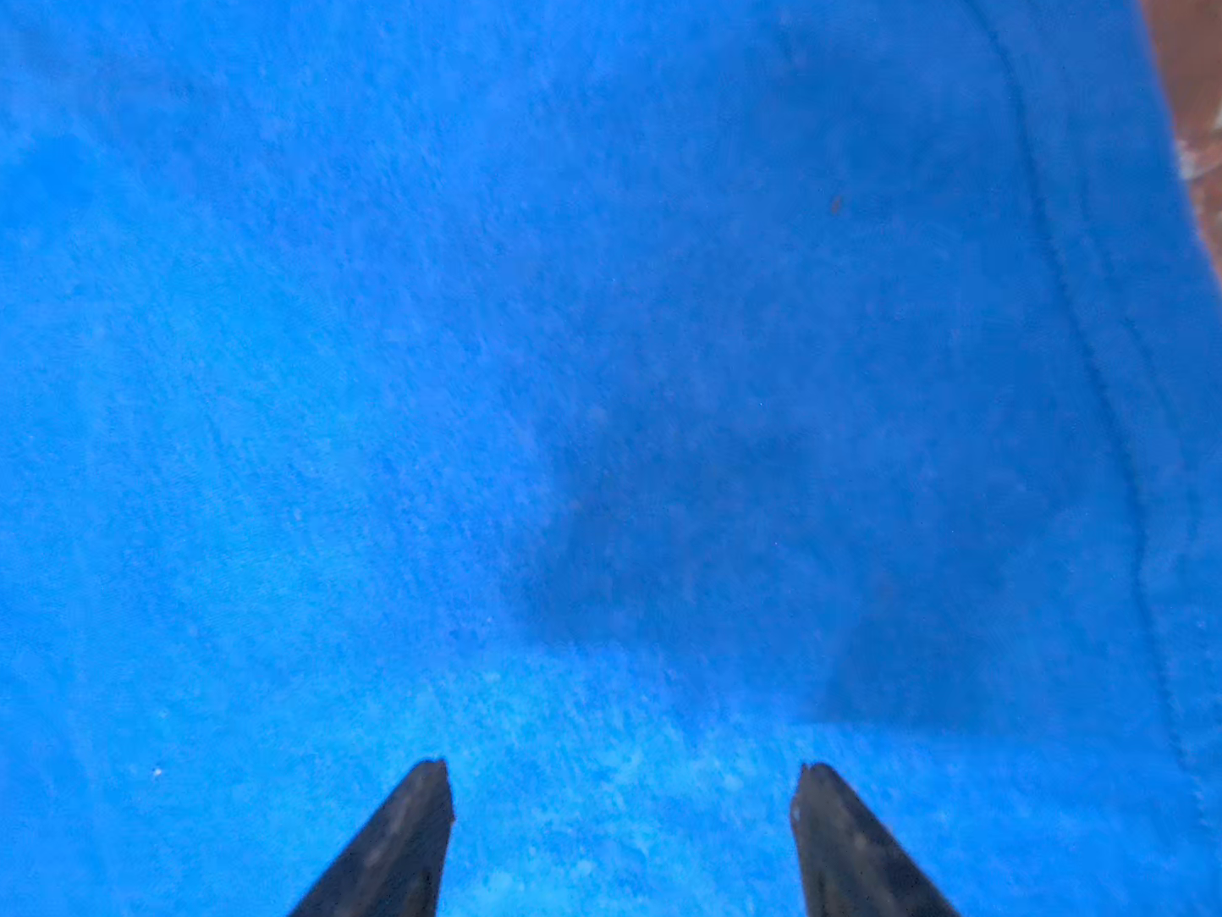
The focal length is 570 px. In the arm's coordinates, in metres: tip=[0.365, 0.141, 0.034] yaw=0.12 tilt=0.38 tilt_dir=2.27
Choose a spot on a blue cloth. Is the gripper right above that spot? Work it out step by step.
Blue cloth: pixel (587, 375)
Spot straight below the gripper: (632, 712)
Error right in the picture ≈ -0.007 m
Error up in the picture ≈ 0.063 m
Picture right, in the arm's axes = (cos(yaw), sin(yaw)) = (cos(0.12), sin(0.12)) = (0.993, 0.120)
Picture up, in the arm's axes = (-sin(yaw), cos(yaw)) = (-0.120, 0.993)
Move = error right * picture right + error up * picture up = -0.007 * (0.993, 0.120) + 0.063 * (-0.120, 0.993) = (-0.015, 0.062) m
Goal = tip + move = (0.365, 0.141) + (-0.015, 0.062) = (0.350, 0.203) m
Distance to move = sqrt((-0.015)^2 + 0.062^2) = 0.064 m
Lined up (within 0.02 m)? 0.064 >= 0.02, so no
